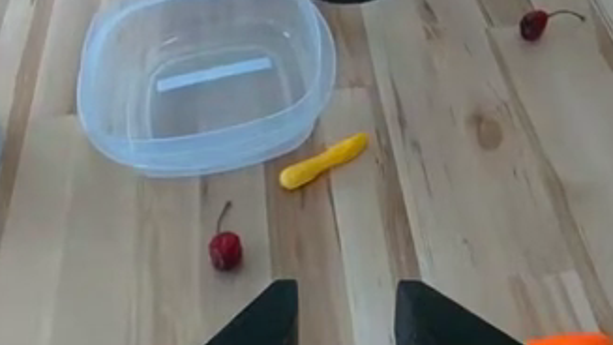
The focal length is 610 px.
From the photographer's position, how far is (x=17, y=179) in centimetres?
43.2

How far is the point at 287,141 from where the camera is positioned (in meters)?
0.410

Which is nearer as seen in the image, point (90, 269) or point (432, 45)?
point (90, 269)

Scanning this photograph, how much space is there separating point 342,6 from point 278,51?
7.0 cm

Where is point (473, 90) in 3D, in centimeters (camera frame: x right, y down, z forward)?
(11.9, -5.8, 43.9)

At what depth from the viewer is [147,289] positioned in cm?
36.9

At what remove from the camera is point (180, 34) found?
508 millimetres

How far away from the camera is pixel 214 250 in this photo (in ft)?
1.199

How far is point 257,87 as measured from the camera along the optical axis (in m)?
0.462

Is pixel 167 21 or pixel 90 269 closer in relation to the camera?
pixel 90 269

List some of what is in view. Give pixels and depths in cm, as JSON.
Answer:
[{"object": "cherry", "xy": [227, 250], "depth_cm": 36.4}]

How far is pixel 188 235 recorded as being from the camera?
0.389 m

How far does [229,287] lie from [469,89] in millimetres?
222

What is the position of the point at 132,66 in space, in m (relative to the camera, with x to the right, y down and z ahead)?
(-0.140, -0.084, 0.491)

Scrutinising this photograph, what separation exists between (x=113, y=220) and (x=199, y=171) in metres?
0.066

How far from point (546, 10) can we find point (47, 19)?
0.419m

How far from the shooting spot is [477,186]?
390mm
